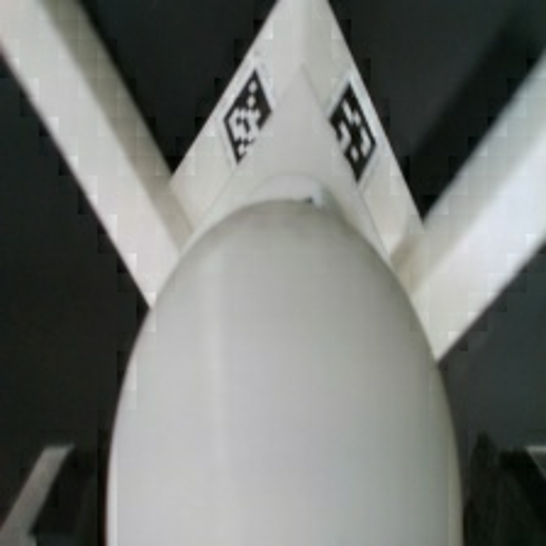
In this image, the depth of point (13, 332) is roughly 8 inches.
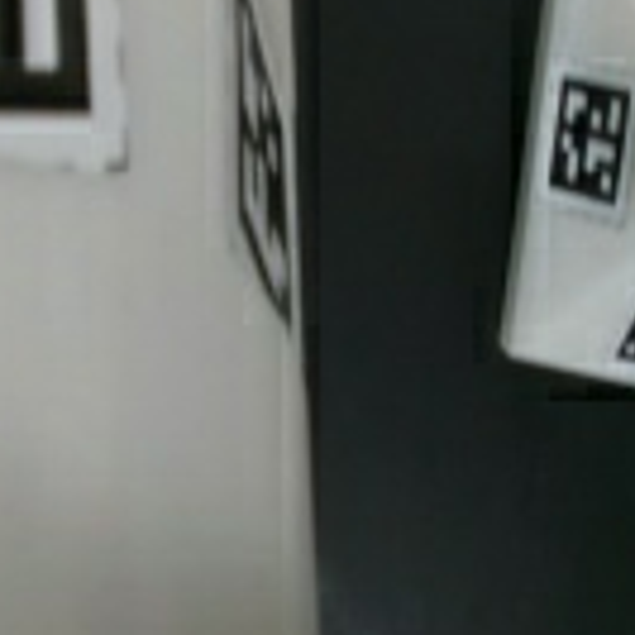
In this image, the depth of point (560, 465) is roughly 11 inches.
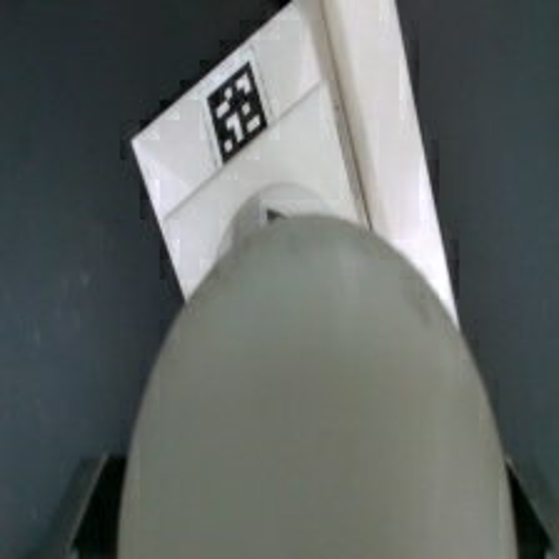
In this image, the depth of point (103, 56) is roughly 7 inches.
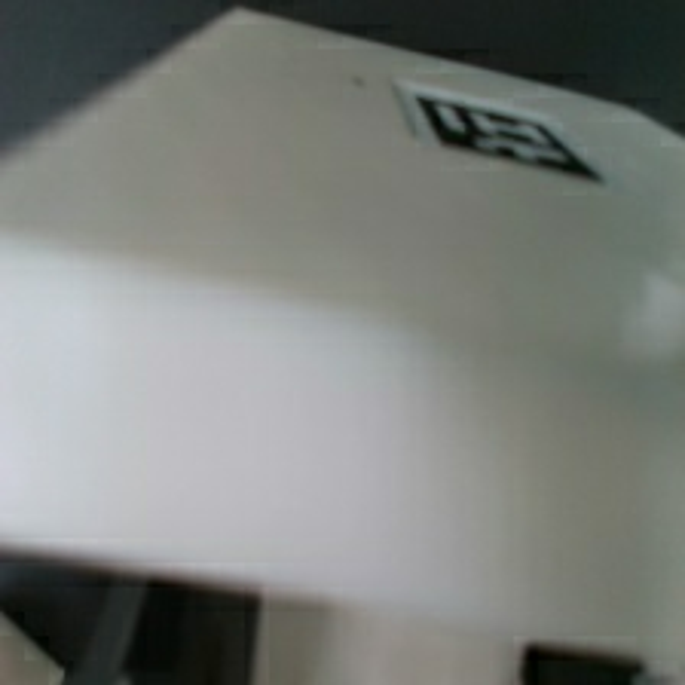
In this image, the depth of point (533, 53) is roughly 4 inches.
